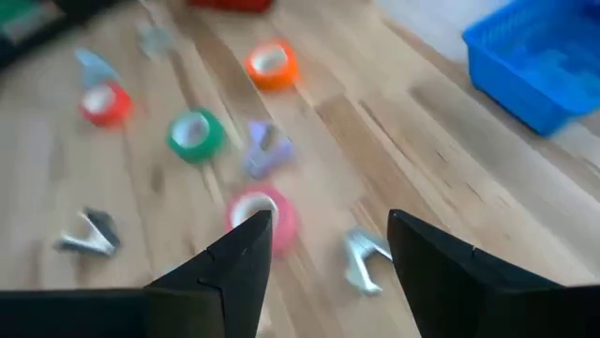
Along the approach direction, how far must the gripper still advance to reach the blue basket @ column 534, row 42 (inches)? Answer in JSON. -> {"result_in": 9.1}
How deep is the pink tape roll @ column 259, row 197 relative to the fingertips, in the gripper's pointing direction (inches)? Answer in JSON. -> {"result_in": 6.2}
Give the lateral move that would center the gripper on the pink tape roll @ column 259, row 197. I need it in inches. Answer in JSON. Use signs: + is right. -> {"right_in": -2.1}
